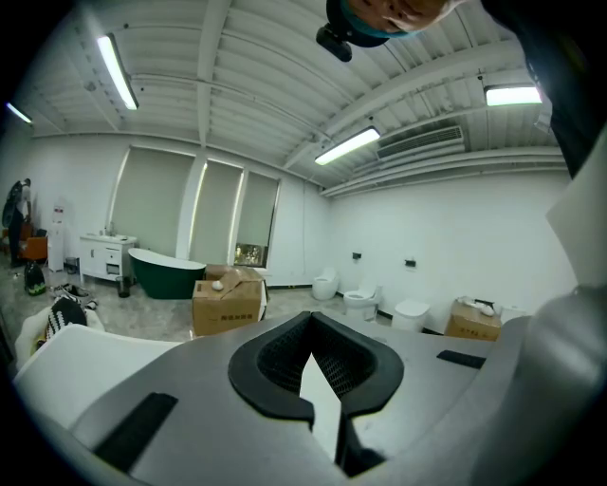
- Point (281,219) — depth in m? Answer in JSON.
- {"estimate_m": 3.05}
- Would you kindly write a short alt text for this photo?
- A fisheye view of a white-walled room with toilets, a green bathtub, cardboard boxes and ceiling lights.
- The box at (227,301) from the toilets at (360,299), distance in m? Answer in JSON.
- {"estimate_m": 1.79}
- Tell me the distance from the viewpoint to the toilets at (360,299). Measure in m. Answer in JSON.
- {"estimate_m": 2.00}
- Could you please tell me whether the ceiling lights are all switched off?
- No, they are lit.
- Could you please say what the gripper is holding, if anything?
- The gripper doesn't appear to be holding any object.
